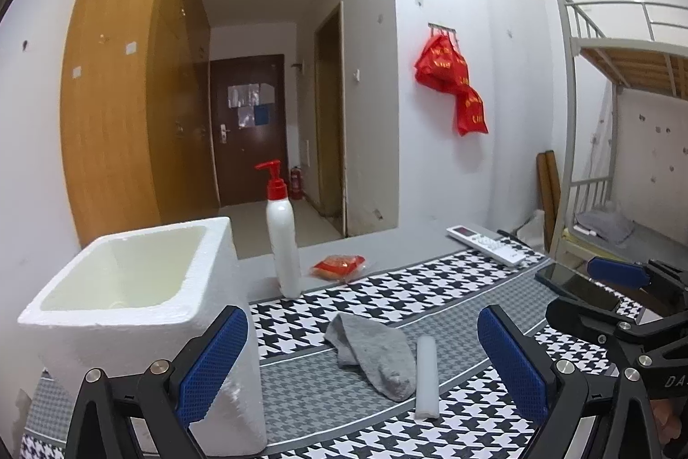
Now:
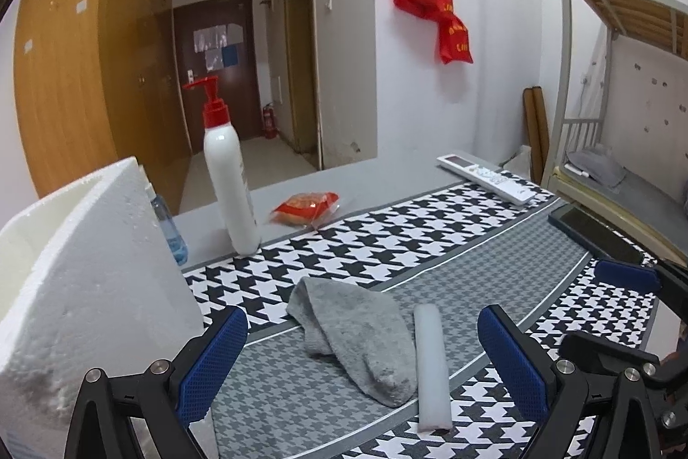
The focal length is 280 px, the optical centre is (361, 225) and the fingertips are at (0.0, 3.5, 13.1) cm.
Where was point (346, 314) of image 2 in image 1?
[369, 339]
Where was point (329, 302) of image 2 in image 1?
[357, 330]
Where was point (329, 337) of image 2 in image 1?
[356, 352]
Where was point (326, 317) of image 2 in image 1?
[354, 339]
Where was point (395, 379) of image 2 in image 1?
[400, 378]
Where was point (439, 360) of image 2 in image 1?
[433, 372]
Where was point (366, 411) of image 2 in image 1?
[378, 403]
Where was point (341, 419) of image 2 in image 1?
[360, 408]
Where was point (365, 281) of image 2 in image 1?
[382, 321]
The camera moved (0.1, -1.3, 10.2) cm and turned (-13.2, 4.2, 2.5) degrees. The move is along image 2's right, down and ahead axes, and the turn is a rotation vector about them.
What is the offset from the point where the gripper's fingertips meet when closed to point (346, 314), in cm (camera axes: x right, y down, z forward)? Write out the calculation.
Same point in image 1: (369, 339)
Lens distortion: too large to triangulate
Estimated depth: about 21.1 cm
Right of the camera: about -1.2 cm
Down from the camera: about 7.0 cm
Offset = (right, down, depth) - fingertips = (-1.2, 7.0, 21.1) - (0.0, 3.5, 13.1) = (-1.2, 3.5, 8.0) cm
If I closed now, would that point be between the fingertips? no
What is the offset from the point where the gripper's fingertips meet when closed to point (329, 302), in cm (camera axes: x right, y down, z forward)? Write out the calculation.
Same point in image 1: (357, 330)
Lens distortion: too large to triangulate
Estimated depth: about 21.2 cm
Right of the camera: about -2.6 cm
Down from the camera: about 6.0 cm
Offset = (right, down, depth) - fingertips = (-2.6, 6.0, 21.2) - (0.0, 3.5, 13.1) = (-2.6, 2.5, 8.1) cm
If I closed now, would that point be between the fingertips? no
